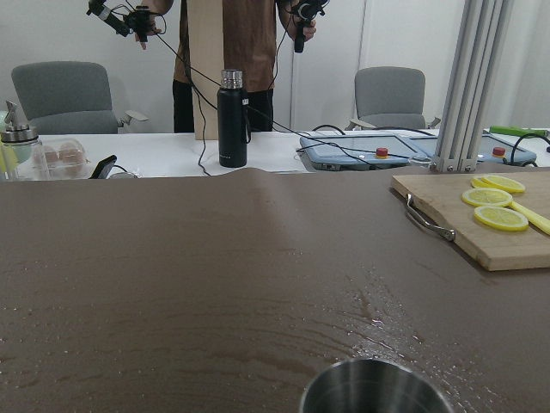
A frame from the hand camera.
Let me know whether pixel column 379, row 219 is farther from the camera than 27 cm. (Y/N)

Y.

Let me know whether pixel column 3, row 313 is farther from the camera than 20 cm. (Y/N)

Y.

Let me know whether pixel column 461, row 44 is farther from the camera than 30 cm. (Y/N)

Y.

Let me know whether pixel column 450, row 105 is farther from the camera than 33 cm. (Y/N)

Y.

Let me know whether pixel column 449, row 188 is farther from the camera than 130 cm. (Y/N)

N.

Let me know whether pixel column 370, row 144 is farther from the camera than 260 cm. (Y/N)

N.

